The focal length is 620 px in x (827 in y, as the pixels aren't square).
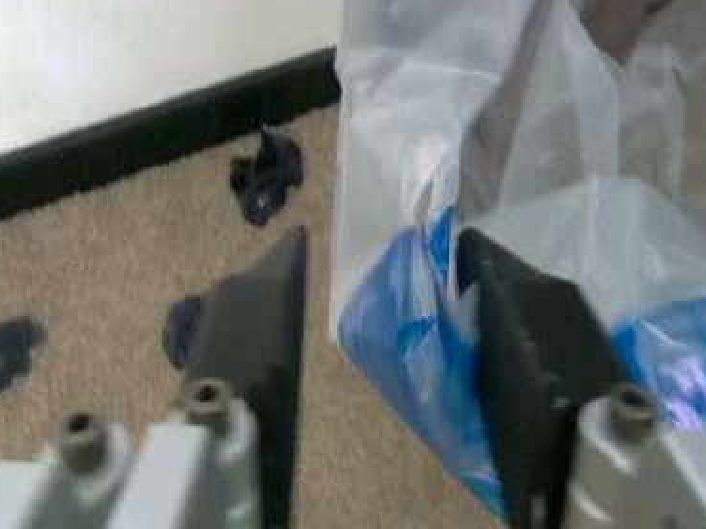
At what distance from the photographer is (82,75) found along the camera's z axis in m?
0.48

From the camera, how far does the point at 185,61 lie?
51.6 centimetres

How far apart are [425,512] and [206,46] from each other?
0.33 metres

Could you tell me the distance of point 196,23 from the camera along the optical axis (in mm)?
499

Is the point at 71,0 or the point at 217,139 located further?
the point at 217,139

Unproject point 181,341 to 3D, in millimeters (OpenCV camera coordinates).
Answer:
(-136, 47, 486)

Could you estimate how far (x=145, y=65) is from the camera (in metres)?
0.50

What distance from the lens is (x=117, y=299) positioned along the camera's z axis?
0.50 metres

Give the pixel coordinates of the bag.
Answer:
[400,326]

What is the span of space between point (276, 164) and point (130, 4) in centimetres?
16.6

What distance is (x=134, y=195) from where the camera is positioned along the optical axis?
1.788 feet

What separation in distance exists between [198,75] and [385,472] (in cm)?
29.4

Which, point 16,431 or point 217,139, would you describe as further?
point 217,139

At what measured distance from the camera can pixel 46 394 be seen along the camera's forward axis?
45.8 centimetres

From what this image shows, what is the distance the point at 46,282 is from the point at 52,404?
87 millimetres

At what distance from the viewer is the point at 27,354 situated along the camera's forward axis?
0.47 m

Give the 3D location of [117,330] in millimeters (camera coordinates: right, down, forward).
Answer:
(-189, 40, 488)
